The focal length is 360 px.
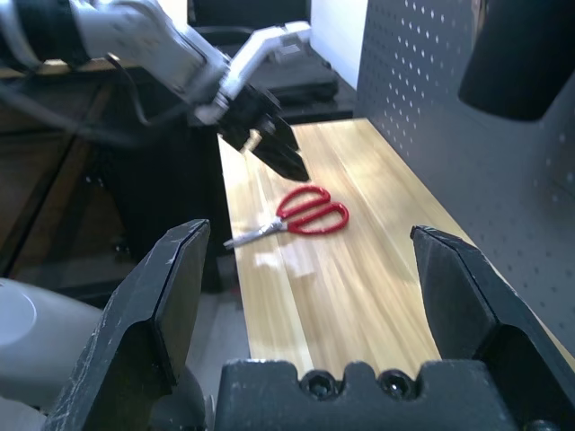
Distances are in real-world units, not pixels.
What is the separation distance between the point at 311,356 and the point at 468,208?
272 mm

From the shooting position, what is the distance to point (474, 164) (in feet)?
1.37

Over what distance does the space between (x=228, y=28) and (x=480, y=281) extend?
5.299ft

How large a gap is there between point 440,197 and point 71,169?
1676 millimetres

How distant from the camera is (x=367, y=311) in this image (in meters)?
0.36

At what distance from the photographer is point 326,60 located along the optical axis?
1.34 meters

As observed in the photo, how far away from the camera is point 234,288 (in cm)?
114.7

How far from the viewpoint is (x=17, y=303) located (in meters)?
0.31

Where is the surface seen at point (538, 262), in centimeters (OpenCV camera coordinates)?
(25.5, 4.8, 34.9)

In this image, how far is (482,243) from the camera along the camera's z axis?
0.42 m

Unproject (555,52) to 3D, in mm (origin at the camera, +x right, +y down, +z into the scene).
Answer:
(165, -97, 213)

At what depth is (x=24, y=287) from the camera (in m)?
0.32

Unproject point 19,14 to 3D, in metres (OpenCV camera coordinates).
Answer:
(-0.201, -0.153, 0.273)

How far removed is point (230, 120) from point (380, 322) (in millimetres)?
258

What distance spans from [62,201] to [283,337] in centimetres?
144.6

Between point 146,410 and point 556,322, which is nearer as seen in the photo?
point 146,410

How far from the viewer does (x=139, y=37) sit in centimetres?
29.7

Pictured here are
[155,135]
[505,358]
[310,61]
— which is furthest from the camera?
[310,61]

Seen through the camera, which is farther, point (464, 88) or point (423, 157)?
point (423, 157)

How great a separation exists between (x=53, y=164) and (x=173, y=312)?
185.3 cm

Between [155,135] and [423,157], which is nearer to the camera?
[423,157]

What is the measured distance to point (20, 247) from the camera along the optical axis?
1247 mm

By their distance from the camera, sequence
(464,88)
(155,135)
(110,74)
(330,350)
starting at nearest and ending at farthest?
(464,88) < (330,350) < (110,74) < (155,135)
